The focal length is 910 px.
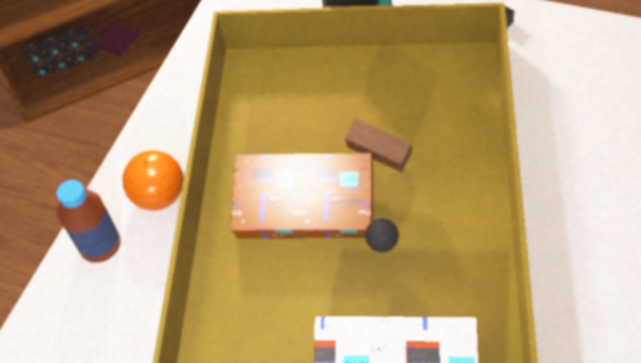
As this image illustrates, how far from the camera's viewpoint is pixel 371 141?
1.099 m

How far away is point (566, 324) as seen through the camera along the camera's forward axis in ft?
3.388

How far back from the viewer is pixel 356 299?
1072mm

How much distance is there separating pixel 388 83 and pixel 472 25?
0.462 feet

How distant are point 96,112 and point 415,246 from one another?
1.443 meters

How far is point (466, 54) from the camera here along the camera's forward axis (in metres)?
1.270

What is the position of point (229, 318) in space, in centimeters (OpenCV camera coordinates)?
(-10.6, 15.9, 107.4)

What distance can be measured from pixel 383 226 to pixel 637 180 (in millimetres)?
333

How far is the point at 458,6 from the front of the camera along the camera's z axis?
1.225m

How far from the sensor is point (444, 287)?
3.509 ft

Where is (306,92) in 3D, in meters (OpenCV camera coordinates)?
(-0.020, -0.123, 1.259)

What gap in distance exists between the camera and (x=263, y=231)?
109.9 cm

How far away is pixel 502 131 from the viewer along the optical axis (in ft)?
3.898
